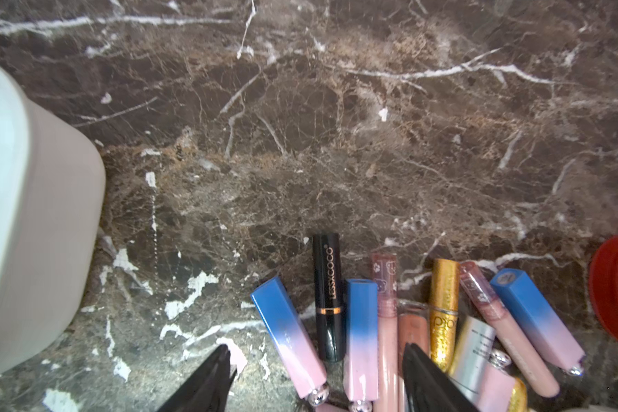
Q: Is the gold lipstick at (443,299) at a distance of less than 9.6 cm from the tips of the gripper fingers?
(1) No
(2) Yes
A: 1
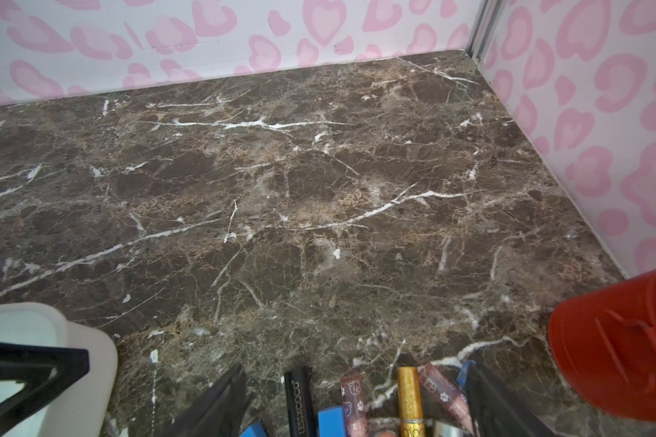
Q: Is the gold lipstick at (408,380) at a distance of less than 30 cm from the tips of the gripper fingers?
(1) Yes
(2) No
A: 1
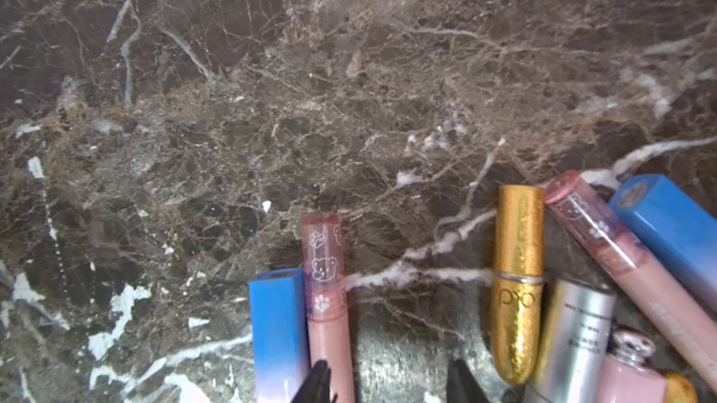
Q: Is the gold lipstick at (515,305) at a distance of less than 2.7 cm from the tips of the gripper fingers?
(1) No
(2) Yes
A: 1
